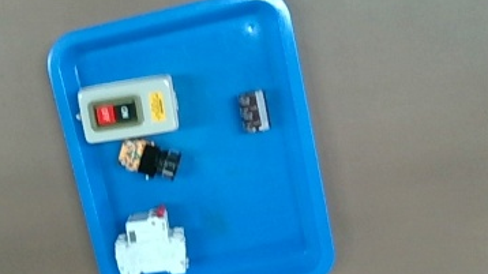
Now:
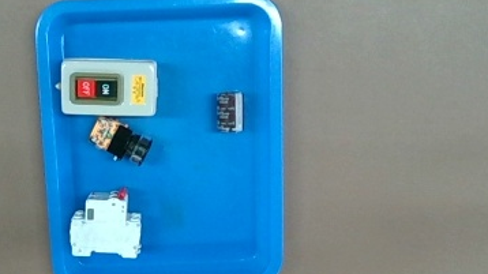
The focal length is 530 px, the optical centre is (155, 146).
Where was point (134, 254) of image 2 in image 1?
[183, 269]
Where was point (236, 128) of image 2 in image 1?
[262, 127]
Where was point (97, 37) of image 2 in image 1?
[109, 61]
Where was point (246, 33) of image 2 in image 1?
[255, 29]
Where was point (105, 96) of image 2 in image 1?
[125, 119]
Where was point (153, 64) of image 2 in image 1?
[167, 78]
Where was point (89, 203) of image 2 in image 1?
[129, 226]
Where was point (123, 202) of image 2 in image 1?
[162, 219]
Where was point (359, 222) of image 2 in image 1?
[409, 200]
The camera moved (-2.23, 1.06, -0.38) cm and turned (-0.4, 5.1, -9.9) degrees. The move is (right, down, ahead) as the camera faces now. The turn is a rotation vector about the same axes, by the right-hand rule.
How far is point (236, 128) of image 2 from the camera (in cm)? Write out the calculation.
Match in image 1: (262, 127)
Lens distortion: small
Without the rotation = (262, 127) rotated by (0.4, -5.1, 9.9) degrees = (216, 138)
Parallax in x = 216 - 236 = -20 px
Pixels from centre = 216 - 155 = 61 px
Depth = (focal length · move right - pixels from centre · move ahead) / parallax = (530 · (-2.23) - 61 · (-0.38)) / (-20) = (-1181.9 - (-23.18)) / (-20) = -1158.72 / (-20) = 57.9 cm
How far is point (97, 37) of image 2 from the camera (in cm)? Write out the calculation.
Match in image 1: (109, 61)
Lens distortion: small
Without the rotation = (109, 61) rotated by (0.4, -5.1, 9.9) degrees = (77, 45)
Parallax in x = 77 - 97 = -20 px
Pixels from centre = 77 - 155 = -78 px
Depth = (focal length · move right - pixels from centre · move ahead) / parallax = (530 · (-2.23) - (-78) · (-0.38)) / (-20) = (-1181.9 - 29.64) / (-20) = -1211.54 / (-20) = 60.6 cm
